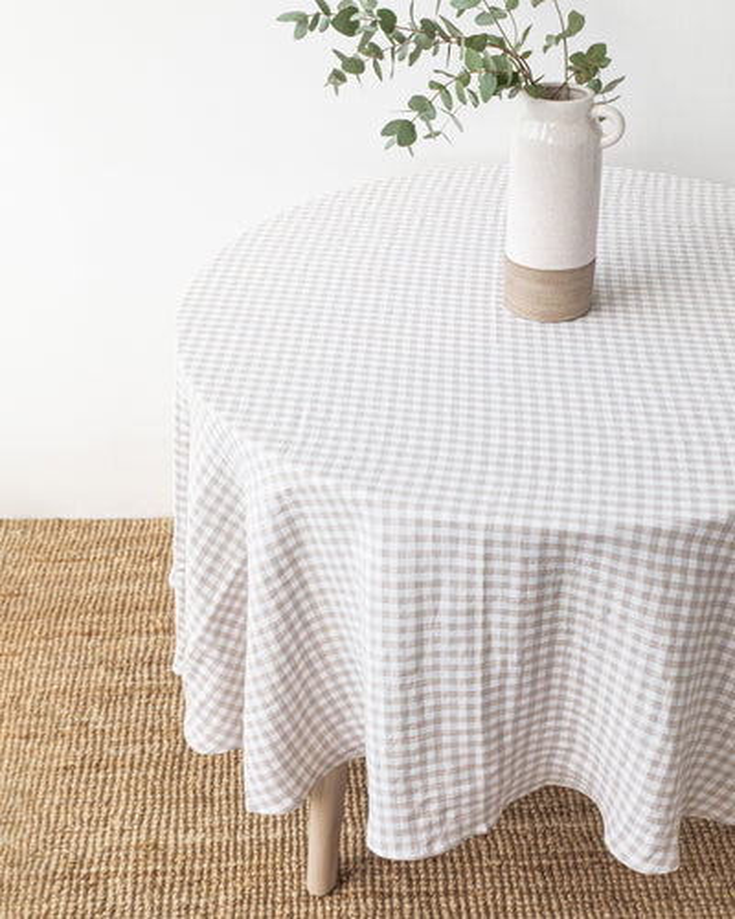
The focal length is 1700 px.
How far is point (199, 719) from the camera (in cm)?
222.1
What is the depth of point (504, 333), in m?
2.200
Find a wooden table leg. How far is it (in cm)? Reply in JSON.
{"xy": [326, 829], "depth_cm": 240.0}
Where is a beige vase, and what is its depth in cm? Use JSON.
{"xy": [555, 203], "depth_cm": 212.8}
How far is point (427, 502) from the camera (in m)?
1.907
